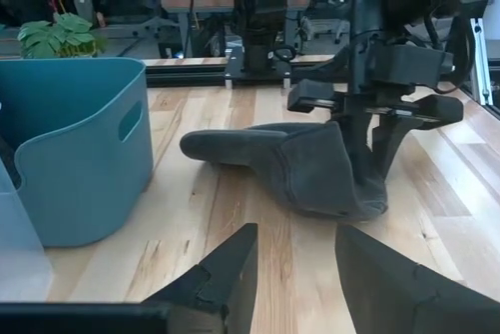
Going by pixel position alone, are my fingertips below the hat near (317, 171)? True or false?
True

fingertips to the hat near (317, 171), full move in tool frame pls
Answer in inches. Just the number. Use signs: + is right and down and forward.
[1.1, 1.0, 6.1]

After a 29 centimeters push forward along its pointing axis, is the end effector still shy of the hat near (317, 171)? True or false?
False

